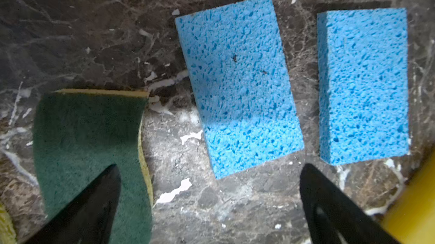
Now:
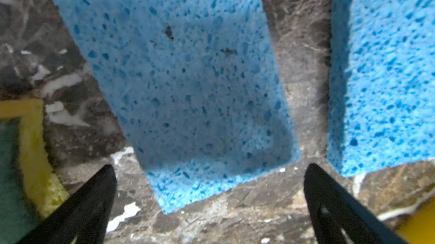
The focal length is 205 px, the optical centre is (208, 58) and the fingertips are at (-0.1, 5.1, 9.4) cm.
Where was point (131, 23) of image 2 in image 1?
[216, 51]
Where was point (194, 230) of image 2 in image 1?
[227, 209]
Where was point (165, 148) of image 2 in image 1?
[223, 129]
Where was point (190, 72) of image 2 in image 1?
[243, 81]
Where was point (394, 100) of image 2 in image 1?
[357, 112]
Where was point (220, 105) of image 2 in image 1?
[258, 104]
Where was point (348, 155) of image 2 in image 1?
[333, 148]
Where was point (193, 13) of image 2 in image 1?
[248, 49]
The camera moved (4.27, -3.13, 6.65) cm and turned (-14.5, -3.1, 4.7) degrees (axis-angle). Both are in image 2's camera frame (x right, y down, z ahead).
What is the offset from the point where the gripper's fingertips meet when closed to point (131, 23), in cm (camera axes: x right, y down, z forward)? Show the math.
Same point in image 1: (216, 51)
Lens distortion: small
Without the rotation = (216, 51) rotated by (14.5, 3.1, -4.7) degrees = (225, -4)
Disparity in x = 225 - 131 = 94 px
Pixels from centre = 225 - 208 = 17 px
Depth = (focal length * move right - pixels from centre * move ahead) / disparity = (205 * 4.27 - 17 * 6.65) / 94 = (875.35 - 113.05) / 94 = 762.3 / 94 = 8.1 cm
Right of the camera = (x - centre x) * depth / focal length = (131 - 208) * 8.1 / 205 = -3.0 cm
Down from the camera = (y - centre y) * depth / focal length = (23 - 58) * 8.1 / 205 = -1.4 cm
Offset = (right, down, depth) - fingertips = (-3.0, -1.4, 8.1) - (-0.1, 5.1, 9.4) = (-2.9, -6.5, -1.3) cm
Is that point where the fingertips would close? no
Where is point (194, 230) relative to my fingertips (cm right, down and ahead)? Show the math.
Same point in image 1: (227, 209)
Lens distortion: small
Without the rotation = (227, 209) rotated by (14.5, 3.1, -4.7) degrees = (244, 139)
Disparity in y = 139 - 230 = -91 px
Pixels from centre = 139 - 58 = 81 px
Depth = (focal length * move down - pixels from centre * move ahead) / disparity = (205 * (-3.13) - 81 * 6.65) / (-91) = (-641.65 - 538.65) / (-91) = -1180.3 / (-91) = 13.0 cm
Right of the camera: about -0.8 cm
Down from the camera: about 10.2 cm
Offset = (right, down, depth) - fingertips = (-0.8, 10.2, 13.0) - (-0.1, 5.1, 9.4) = (-0.7, 5.1, 3.6) cm
Is that point where the fingertips would close? no
